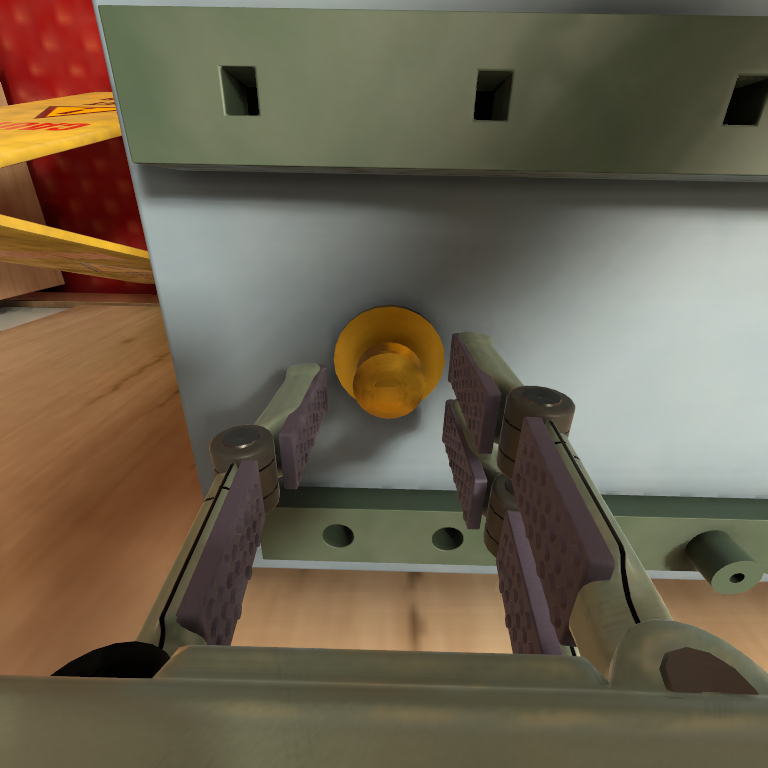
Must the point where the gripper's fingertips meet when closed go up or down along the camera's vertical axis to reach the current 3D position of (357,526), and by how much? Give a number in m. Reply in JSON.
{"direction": "down", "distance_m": 0.062}

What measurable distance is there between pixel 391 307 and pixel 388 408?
43mm

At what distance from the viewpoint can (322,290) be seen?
0.161 meters

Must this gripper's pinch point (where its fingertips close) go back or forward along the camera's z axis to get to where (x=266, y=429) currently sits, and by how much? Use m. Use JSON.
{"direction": "back", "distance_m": 0.031}

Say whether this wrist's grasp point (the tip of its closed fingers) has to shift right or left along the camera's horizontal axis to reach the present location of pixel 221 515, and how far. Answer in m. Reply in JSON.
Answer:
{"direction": "left", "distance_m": 0.031}

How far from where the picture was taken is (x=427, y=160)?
11.5 centimetres

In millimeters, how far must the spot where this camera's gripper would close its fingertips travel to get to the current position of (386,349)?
26

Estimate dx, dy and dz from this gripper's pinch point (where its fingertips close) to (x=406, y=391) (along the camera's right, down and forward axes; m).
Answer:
(0.007, -0.006, 0.010)

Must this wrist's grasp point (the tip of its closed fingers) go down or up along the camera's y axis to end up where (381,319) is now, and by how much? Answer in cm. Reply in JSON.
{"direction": "up", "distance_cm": 3.6}

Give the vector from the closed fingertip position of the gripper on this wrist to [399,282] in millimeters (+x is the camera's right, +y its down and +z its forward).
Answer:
(6, -50, 29)

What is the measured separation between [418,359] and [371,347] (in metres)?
0.019

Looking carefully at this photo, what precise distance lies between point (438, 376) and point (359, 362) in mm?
41

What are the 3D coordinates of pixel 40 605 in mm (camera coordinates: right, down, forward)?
(-195, 125, 222)

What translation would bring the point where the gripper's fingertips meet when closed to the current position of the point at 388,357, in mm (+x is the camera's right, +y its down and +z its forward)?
(1, -18, 10)

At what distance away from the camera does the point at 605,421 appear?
18.5 cm

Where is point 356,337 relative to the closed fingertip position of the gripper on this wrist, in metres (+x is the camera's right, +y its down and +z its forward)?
(-0.012, -0.029, 0.035)

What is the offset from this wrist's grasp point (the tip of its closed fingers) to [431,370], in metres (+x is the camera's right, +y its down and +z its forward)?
(0.020, -0.015, 0.041)

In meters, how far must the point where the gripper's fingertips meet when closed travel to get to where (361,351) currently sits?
0.045

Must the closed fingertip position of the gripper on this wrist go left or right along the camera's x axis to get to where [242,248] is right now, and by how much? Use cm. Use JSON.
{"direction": "left", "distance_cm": 5.7}

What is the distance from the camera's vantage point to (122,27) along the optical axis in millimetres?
103
